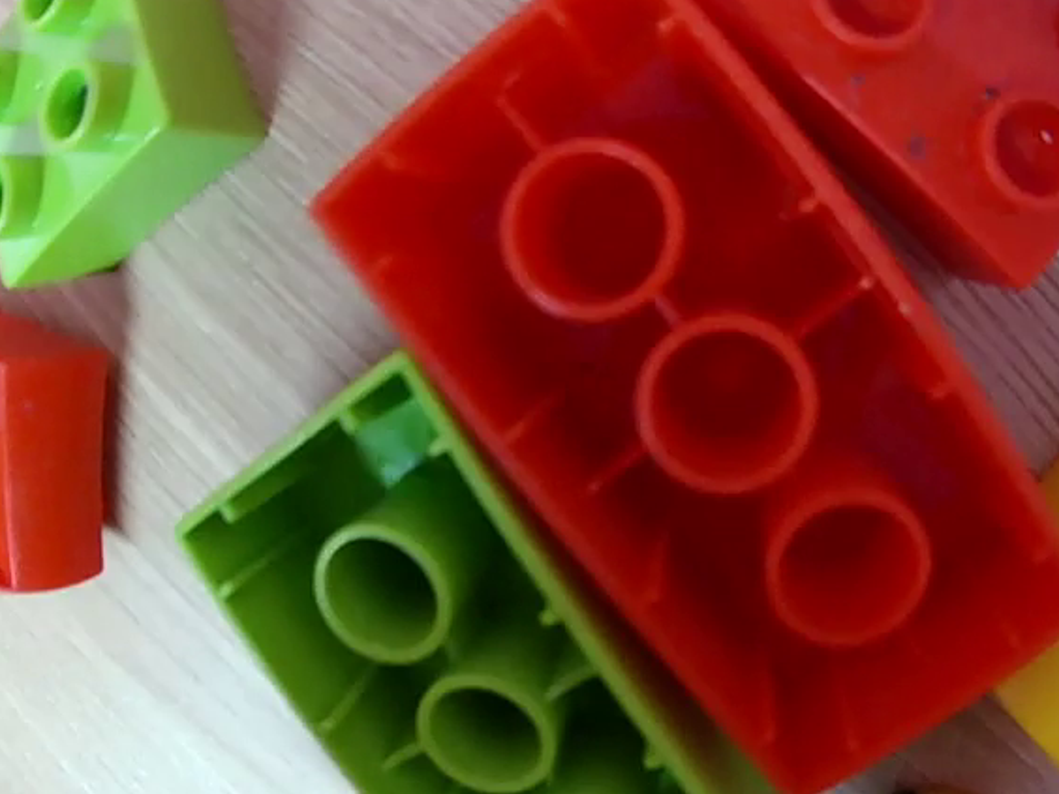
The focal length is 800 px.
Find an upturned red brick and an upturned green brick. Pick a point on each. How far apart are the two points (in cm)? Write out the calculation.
Upturned red brick: at (701, 378), depth ≈ 6.1 cm
Upturned green brick: at (494, 678), depth ≈ 6.4 cm
Gap in the image plane ≈ 3.0 cm
Depth gap = 6.4 - 6.1 = 0.3 cm
Straight-line distance = sqrt(gap in the image plane^2 + depth gap^2) = sqrt(3.0^2 + 0.3^2) = 3.0 cm
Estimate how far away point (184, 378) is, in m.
0.084
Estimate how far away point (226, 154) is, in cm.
7.2
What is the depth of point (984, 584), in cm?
6.0
